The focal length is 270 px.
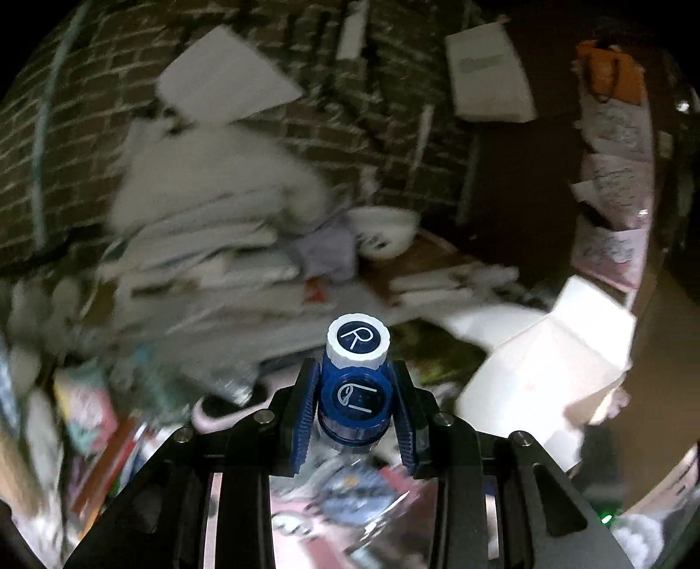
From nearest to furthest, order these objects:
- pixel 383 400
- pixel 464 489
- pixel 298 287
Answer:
pixel 464 489, pixel 383 400, pixel 298 287

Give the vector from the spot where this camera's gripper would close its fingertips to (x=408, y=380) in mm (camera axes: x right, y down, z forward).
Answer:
(24, -2, -28)

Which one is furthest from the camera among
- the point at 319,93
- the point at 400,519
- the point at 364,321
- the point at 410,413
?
the point at 319,93

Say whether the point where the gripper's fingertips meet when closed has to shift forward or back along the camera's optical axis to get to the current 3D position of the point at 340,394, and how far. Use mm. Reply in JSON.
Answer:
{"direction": "back", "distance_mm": 27}

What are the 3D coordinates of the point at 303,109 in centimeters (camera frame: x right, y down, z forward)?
(-10.1, -41.8, 48.2)

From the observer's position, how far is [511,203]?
24.03 inches

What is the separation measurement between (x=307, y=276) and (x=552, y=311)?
0.338 metres

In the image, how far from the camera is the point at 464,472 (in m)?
0.055

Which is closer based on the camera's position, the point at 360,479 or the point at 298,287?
the point at 360,479

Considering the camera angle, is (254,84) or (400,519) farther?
(254,84)

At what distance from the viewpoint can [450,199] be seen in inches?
30.44

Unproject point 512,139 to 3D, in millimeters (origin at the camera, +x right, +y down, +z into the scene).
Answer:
(454, -444, 552)

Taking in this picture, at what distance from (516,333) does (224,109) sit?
62.9 centimetres

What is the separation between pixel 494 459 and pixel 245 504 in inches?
2.81

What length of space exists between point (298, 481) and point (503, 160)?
0.848 m

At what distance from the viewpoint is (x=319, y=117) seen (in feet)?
1.660

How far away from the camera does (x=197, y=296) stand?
0.933ft

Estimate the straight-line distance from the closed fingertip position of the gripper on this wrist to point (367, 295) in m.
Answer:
0.263

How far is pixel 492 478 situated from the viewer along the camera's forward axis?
2.51 inches

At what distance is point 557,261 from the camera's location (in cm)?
50.5

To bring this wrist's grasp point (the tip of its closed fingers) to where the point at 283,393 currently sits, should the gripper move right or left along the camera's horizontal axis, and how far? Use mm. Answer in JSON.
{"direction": "left", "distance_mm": 25}

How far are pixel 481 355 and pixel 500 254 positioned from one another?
0.421 m

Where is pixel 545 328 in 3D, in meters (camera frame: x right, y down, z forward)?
(0.270, 0.040, 0.298)

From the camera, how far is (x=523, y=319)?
0.280 metres

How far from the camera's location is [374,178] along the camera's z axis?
0.636m

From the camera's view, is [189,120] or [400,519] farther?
[189,120]

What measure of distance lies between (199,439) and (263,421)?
2.4 centimetres
